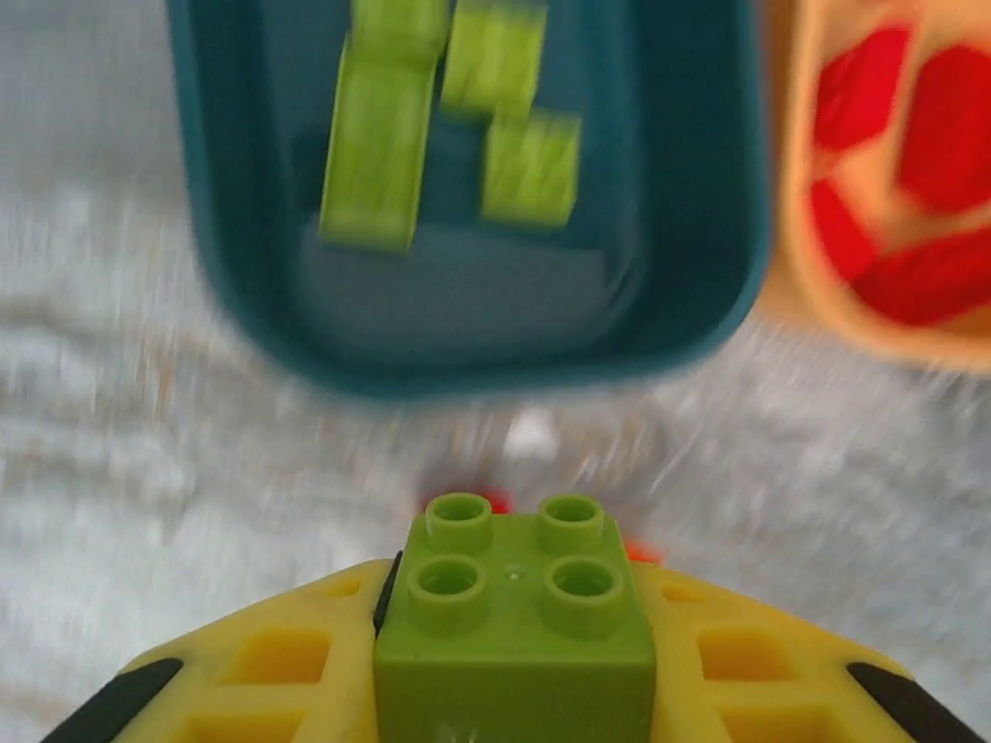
**Question:** Need the lime green brick at <369, 208>'s length. (Unit: inches) Return JSON.
**Answer:** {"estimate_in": 2.5}

**Question:** What distance is the lime green lego at <514, 638> from the camera at in inches? Return JSON.
**Answer:** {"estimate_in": 2.5}

**Question:** Would you mind estimating how wide the lime green brick at <369, 208> is in inches? Return JSON.
**Answer:** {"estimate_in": 1.2}

